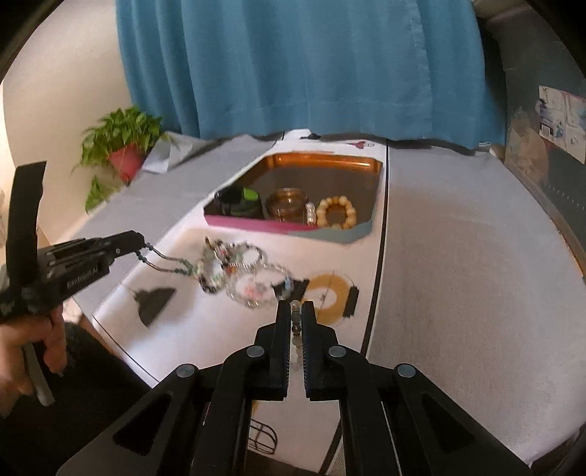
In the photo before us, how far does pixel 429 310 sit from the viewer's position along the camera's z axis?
6.54 inches

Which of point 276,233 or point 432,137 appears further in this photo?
point 432,137

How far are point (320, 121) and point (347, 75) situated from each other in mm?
149

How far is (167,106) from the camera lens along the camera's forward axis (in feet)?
2.120

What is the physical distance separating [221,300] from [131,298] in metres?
0.136

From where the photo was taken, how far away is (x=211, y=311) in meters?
0.203

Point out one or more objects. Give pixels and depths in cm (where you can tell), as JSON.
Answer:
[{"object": "potted plant", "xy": [121, 147]}, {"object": "pink-walled tray", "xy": [248, 222], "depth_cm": 28.6}, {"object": "dark bead chain", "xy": [157, 263]}, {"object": "yellow ring", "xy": [330, 292]}]

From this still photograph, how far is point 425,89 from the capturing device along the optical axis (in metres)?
0.359

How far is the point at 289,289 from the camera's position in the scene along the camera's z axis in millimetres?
212

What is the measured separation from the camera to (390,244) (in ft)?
0.775

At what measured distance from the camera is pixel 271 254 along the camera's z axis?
25.4 cm

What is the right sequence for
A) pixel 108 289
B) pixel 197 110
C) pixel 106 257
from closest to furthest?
pixel 106 257, pixel 108 289, pixel 197 110

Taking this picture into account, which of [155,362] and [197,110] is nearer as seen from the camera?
[155,362]

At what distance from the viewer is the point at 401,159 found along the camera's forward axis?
43.0 centimetres

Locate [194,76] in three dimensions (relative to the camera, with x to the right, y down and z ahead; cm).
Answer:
(-33.1, -57.1, 53.7)

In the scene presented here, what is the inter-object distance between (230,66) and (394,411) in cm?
83.8

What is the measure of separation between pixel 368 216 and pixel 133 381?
33.0 centimetres

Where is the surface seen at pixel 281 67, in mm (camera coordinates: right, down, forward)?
(-36, -528, 505)
